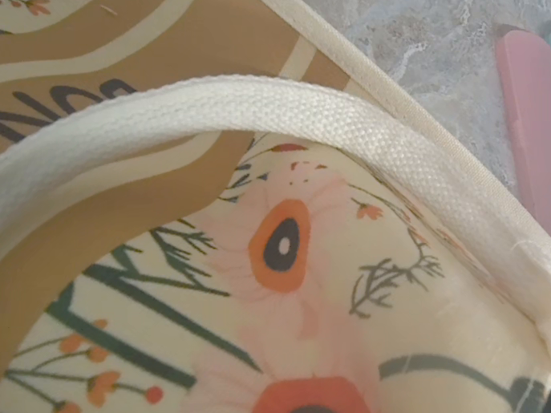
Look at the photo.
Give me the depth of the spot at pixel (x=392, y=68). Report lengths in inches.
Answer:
17.7
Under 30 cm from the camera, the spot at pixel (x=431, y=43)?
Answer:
No
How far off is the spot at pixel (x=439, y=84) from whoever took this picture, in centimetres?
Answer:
46.4
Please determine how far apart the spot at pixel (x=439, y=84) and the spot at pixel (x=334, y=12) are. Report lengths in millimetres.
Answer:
107
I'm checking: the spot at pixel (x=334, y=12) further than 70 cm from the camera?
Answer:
No
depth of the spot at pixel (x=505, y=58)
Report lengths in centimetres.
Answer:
49.6
